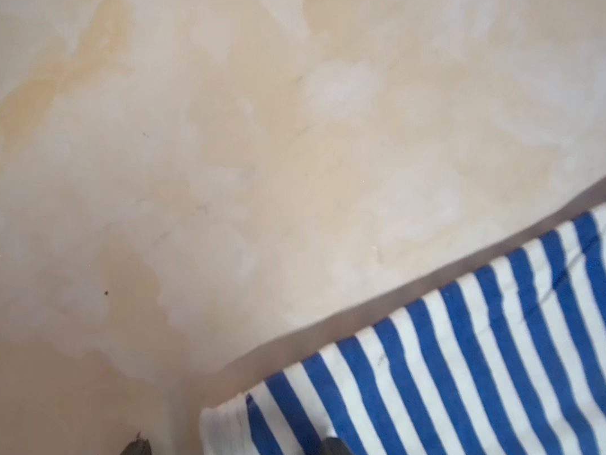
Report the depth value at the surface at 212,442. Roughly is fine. roughly 9 cm
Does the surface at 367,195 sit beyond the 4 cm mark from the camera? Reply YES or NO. YES
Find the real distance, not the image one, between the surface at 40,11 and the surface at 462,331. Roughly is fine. roughly 13 cm
